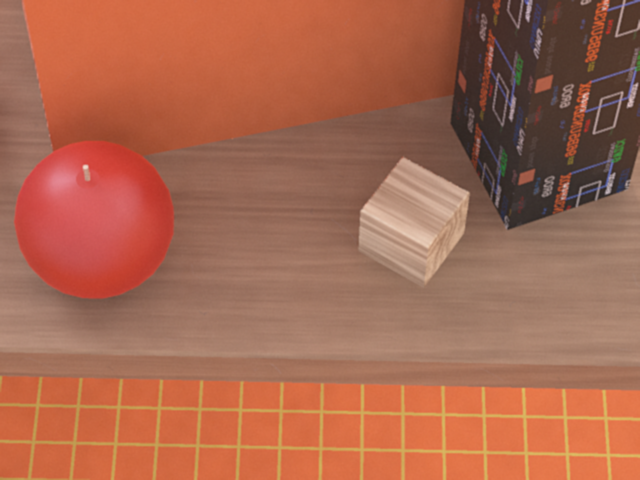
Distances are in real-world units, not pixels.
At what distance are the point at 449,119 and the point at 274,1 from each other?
145mm

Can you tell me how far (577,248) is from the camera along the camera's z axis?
971mm

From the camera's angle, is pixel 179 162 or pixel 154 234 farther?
pixel 179 162

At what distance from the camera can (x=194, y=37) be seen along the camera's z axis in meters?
0.926

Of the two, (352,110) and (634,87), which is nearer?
(634,87)

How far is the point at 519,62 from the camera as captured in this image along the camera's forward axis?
87.6 cm

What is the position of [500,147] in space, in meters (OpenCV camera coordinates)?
(0.092, -0.047, 0.943)

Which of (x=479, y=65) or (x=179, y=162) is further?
(x=179, y=162)

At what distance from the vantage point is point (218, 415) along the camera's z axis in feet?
5.881

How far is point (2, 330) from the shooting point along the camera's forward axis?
0.942 m

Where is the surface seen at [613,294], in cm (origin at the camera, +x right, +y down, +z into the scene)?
(15.2, 2.8, 95.6)

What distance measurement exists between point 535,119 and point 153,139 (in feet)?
0.709

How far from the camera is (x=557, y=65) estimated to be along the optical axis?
86.2 cm

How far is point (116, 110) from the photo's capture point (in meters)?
0.961

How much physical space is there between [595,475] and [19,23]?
0.905m

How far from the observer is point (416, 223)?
931 mm

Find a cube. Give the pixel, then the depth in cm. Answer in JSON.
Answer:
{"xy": [413, 221], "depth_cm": 93.1}
